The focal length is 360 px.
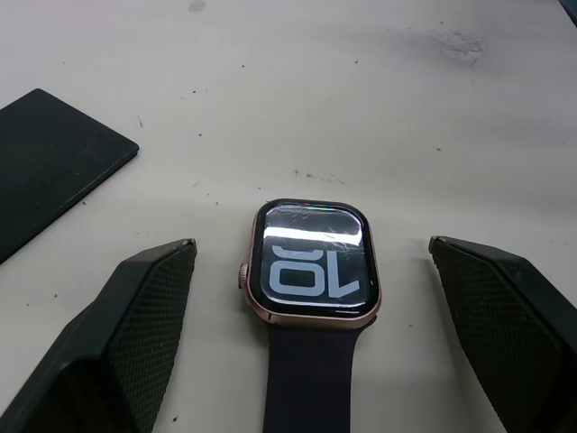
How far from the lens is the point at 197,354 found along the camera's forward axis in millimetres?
93

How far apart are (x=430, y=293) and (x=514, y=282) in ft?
0.133

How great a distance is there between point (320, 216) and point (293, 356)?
41mm

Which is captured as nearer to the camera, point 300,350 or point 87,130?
point 300,350

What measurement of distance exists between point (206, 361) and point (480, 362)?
0.065 metres

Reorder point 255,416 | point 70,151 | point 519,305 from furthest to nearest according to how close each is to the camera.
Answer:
point 70,151, point 255,416, point 519,305

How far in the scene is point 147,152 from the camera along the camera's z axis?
133 mm

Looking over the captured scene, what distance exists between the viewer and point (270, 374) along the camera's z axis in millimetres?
87

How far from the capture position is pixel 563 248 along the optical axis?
0.399 ft

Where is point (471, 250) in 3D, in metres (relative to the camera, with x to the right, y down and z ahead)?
(0.043, 0.008, 0.083)

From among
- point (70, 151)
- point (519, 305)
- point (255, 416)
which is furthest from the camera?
point (70, 151)

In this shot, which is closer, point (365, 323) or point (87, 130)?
point (365, 323)

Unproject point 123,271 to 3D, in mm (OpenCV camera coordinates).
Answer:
(-33, 11, 71)

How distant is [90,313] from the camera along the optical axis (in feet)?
0.199

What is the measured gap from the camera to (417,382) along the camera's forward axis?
0.093 m

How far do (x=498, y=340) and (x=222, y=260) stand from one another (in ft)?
0.245

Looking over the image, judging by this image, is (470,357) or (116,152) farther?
(116,152)

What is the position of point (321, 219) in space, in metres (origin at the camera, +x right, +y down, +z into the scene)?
(0.010, 0.001, 0.107)

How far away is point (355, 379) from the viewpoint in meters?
0.094

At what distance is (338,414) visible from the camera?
76 mm

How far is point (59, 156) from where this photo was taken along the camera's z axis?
0.410 ft

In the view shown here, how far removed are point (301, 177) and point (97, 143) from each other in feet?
0.249

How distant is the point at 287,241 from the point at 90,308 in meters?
0.053
